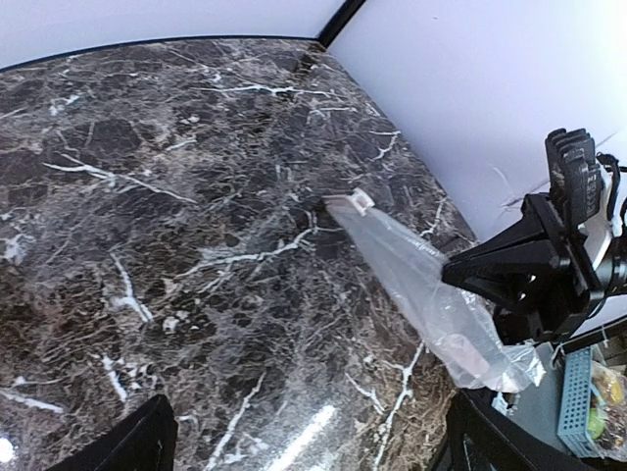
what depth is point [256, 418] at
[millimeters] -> 272 mm
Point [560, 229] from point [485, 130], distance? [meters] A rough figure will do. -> 0.54 m
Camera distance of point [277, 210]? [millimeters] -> 398 mm
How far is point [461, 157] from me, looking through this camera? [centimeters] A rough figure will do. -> 69 cm
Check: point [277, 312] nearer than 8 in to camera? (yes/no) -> no
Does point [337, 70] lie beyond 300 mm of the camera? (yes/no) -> yes
